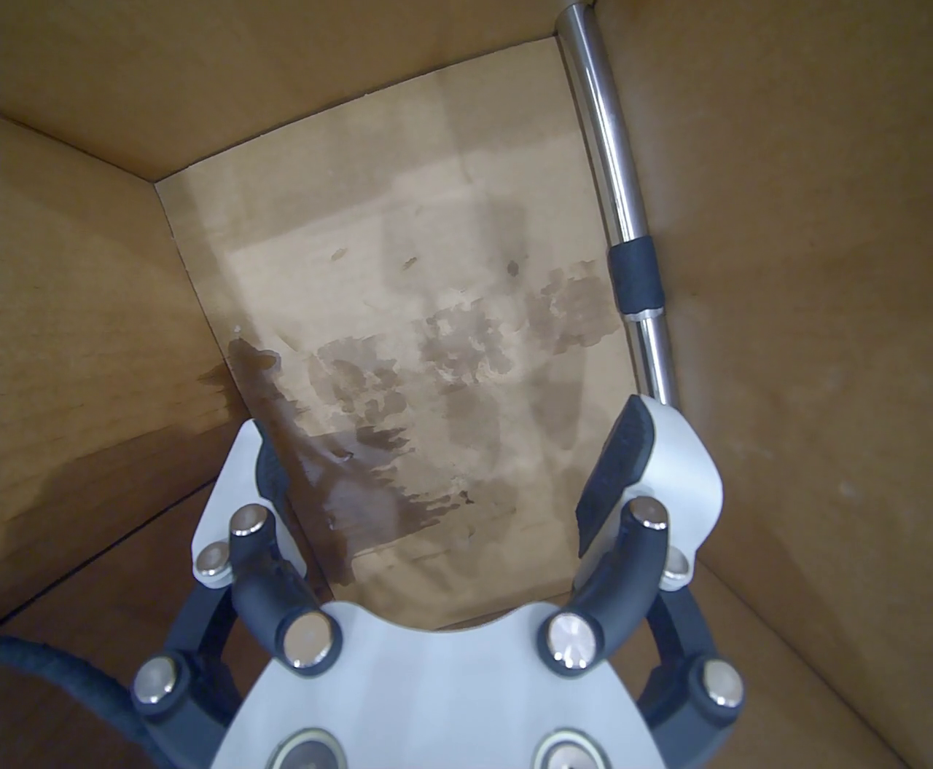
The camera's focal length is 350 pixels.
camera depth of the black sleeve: 16.2 centimeters
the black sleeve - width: 2.1 centimeters
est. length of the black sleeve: 3.4 centimeters
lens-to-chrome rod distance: 15.5 centimeters
